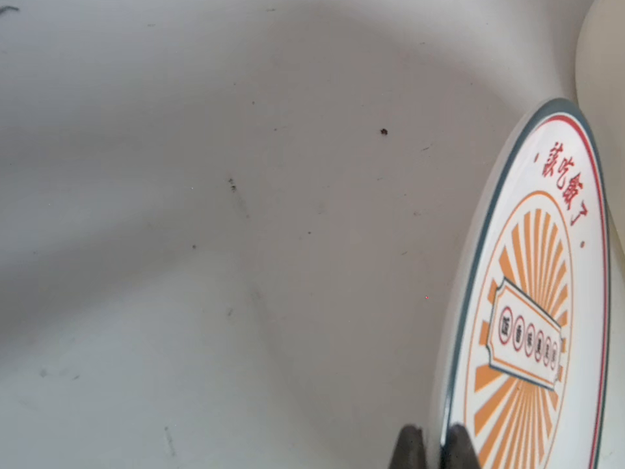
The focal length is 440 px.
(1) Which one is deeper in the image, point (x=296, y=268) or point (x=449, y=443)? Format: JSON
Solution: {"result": "point (x=296, y=268)"}
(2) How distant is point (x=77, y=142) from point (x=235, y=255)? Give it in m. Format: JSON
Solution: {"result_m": 0.052}
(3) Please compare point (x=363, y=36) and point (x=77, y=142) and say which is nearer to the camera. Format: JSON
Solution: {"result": "point (x=77, y=142)"}
